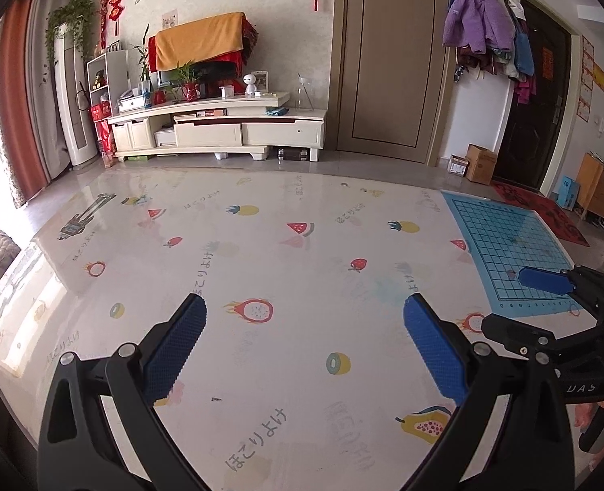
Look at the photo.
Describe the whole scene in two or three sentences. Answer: A black gripper with blue finger pads reaches over a glossy white surface printed with fruit and Japanese writing, with a blue grid mat at the right. Behind it is a living room with a cream TV cabinet, a TV partly draped with an orange cloth, and a closed brown door. Clothes hang near a darker door on the right, and a leafy plant trails at the upper left.
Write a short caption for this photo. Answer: Robot gripper over a fruit-patterned surface
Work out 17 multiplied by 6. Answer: 102
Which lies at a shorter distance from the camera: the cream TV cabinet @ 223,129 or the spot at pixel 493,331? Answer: I'd say the spot at pixel 493,331.
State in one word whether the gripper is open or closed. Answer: Open
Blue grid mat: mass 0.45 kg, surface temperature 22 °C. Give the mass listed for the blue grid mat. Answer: 0.45 kg
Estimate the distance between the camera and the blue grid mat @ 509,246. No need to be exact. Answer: 0.37 metres or so.
